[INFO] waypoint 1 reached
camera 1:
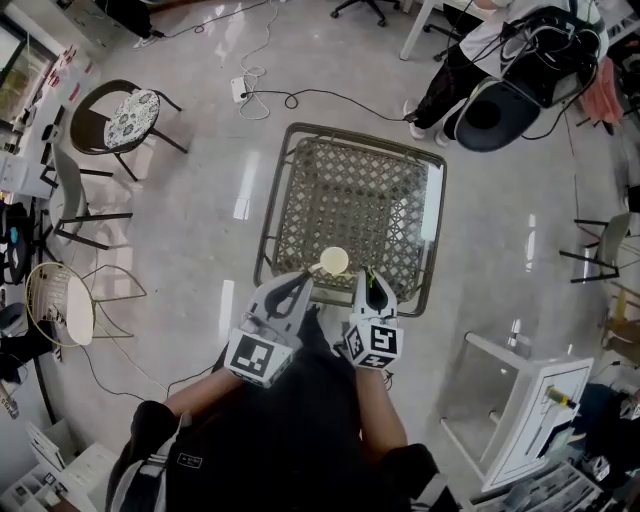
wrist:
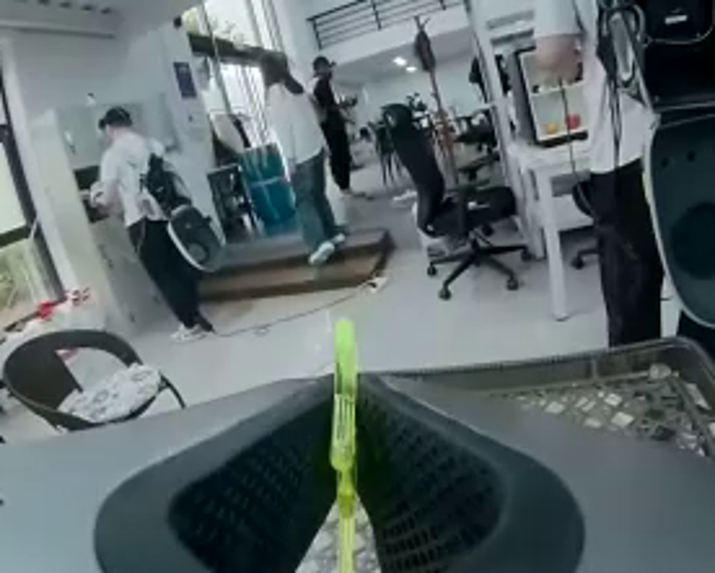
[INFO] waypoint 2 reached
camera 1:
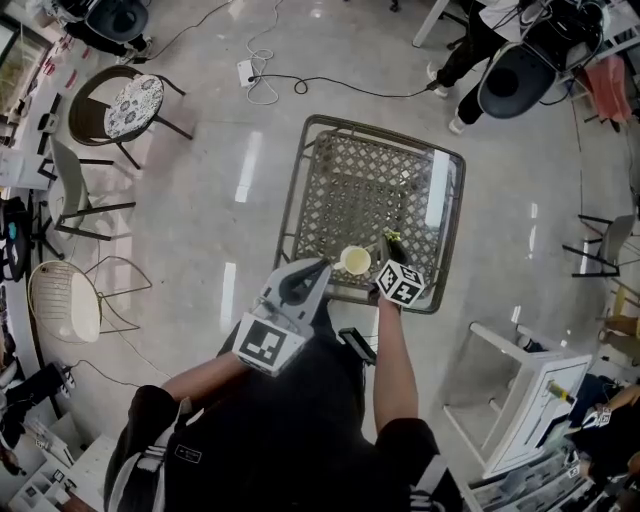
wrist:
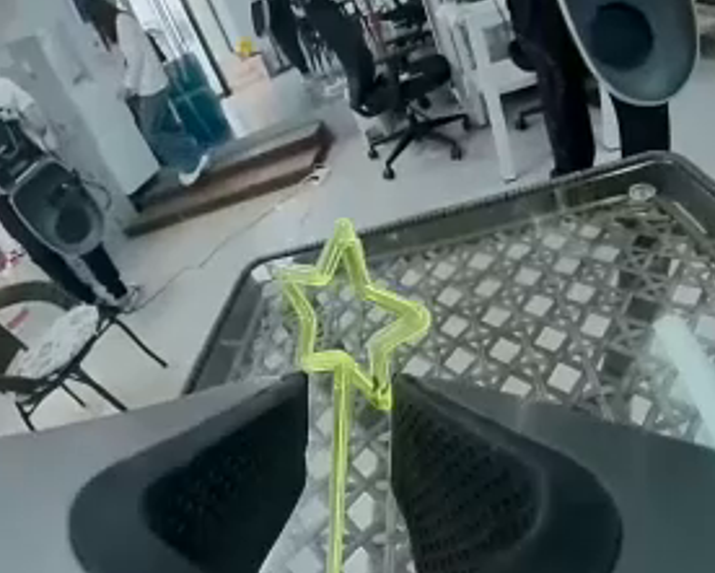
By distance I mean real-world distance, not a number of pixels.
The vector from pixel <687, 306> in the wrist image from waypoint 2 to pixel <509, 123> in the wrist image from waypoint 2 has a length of 2.0 meters.
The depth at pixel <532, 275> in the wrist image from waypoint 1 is 2.1 meters.
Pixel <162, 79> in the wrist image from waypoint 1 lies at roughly 3.6 meters from the camera.
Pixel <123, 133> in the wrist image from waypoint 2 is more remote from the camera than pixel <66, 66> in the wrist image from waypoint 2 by 0.5 meters.
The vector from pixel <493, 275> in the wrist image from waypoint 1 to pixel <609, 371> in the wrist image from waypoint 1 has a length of 1.8 meters.
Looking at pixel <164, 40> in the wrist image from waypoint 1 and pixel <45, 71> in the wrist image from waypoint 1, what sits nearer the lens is pixel <45, 71> in the wrist image from waypoint 1.
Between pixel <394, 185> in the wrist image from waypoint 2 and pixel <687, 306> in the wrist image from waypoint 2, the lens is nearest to pixel <687, 306> in the wrist image from waypoint 2.
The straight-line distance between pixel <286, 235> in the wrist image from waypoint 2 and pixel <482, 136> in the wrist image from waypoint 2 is 1.2 meters.
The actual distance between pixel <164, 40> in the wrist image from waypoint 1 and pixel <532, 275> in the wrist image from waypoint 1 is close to 4.4 meters.
